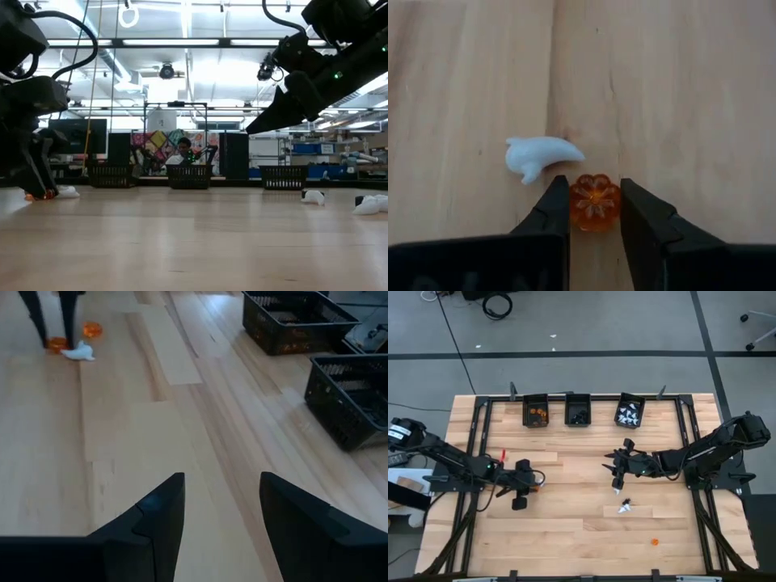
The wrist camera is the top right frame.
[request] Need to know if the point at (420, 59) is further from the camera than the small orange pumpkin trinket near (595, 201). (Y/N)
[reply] Y
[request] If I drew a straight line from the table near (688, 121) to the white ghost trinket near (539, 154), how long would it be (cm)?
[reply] about 7.5 centimeters
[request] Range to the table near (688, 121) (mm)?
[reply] about 130 millimeters
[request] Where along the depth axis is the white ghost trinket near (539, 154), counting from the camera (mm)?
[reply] about 112 millimeters
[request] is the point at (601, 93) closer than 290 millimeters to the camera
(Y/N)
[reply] Y
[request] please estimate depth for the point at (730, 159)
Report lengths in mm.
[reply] about 125 millimeters
